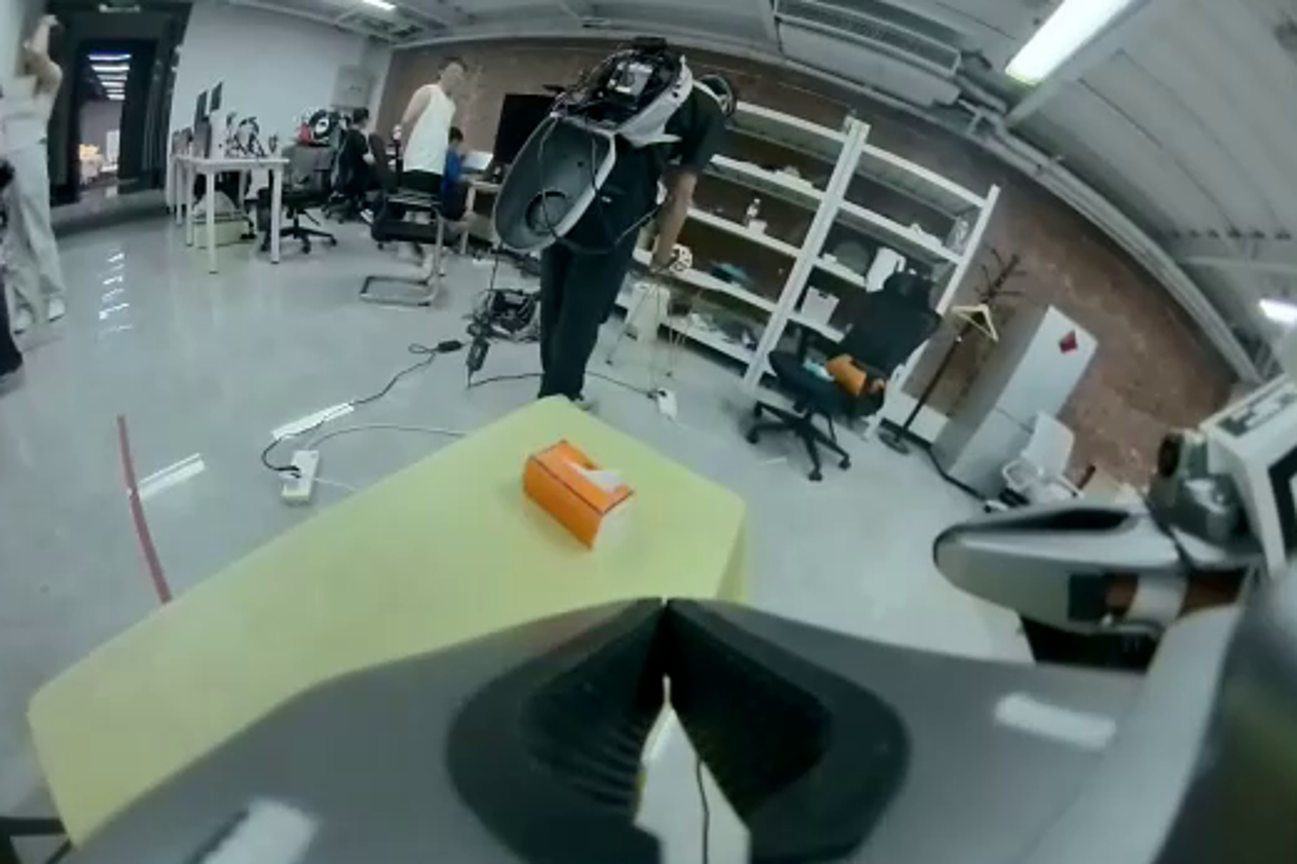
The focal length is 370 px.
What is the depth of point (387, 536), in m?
0.407
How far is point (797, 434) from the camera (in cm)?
196.3
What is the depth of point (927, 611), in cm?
118.4
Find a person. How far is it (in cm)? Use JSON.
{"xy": [601, 202], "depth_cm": 109.5}
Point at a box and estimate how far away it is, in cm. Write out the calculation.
Pixel: (578, 496)
Edges: (551, 514), (591, 463)
Span in pixels = √((591 − 551)² + (514 − 463)²) = 65 px
Physical span ≈ 9.6 cm
Depth = focal length × physical span / span in pixels = 370 × 9.6 / 65 = 54.6 cm
